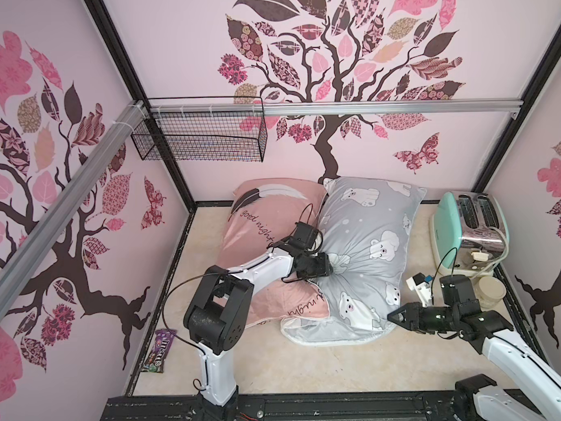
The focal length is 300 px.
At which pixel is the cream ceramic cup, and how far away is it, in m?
(489, 286), 0.912 m
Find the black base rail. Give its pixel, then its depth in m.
(435, 412), 0.747 m
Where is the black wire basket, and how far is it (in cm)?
(227, 137), 81.9 cm
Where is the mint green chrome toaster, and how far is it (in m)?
(472, 228), 0.895 m
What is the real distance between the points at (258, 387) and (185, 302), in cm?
37.0
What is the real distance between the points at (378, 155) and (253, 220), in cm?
53.6
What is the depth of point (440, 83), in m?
0.917
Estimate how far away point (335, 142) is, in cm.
108.4
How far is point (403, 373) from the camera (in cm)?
82.1
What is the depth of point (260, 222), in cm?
97.2
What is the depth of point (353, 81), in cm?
91.4
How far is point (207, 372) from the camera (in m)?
0.575
